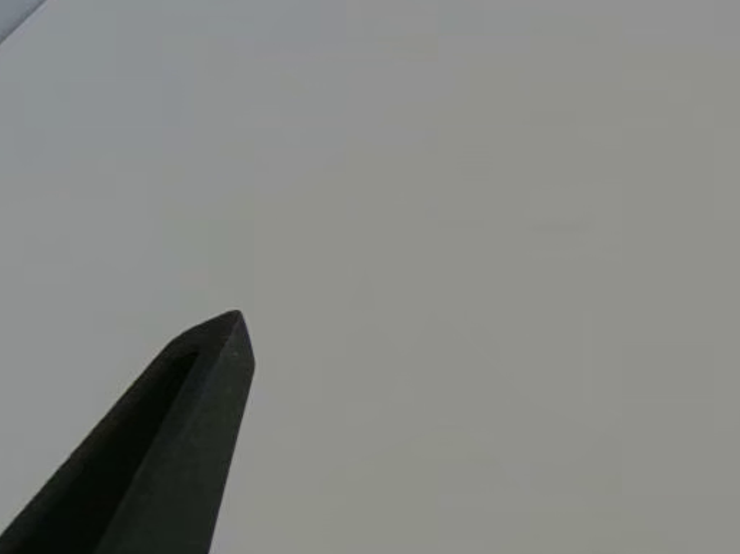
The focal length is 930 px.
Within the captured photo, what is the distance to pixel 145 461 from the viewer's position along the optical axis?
9.9 centimetres

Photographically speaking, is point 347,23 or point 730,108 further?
point 347,23

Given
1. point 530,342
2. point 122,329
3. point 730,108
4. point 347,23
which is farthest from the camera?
point 347,23

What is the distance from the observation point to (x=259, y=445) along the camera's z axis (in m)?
0.26

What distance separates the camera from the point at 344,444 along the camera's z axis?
257mm

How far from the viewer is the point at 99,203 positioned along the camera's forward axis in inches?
15.01

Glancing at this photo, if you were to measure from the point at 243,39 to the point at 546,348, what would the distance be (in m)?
0.29

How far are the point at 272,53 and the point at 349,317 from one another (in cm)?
22.4

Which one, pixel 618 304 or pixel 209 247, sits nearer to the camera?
pixel 618 304

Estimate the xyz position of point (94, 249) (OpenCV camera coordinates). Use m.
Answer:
(-0.095, -0.009, 0.354)

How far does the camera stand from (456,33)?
19.26 inches

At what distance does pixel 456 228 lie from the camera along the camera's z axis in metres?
0.34

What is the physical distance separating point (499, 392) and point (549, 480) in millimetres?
37

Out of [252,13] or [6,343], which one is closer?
[6,343]

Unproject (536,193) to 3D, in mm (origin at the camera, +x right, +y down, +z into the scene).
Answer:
(64, -32, 354)

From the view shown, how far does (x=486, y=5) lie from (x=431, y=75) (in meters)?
0.09

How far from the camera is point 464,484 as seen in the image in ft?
0.78

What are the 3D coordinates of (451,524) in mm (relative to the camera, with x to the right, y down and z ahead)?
(21, 62, 228)

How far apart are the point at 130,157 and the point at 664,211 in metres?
0.22

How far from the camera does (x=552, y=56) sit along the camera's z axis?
1.496ft

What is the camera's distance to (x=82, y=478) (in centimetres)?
9.4

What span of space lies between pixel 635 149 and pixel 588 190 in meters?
0.04

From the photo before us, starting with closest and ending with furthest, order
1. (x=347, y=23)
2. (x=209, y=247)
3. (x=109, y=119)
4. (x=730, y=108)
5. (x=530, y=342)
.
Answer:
(x=530, y=342), (x=209, y=247), (x=730, y=108), (x=109, y=119), (x=347, y=23)
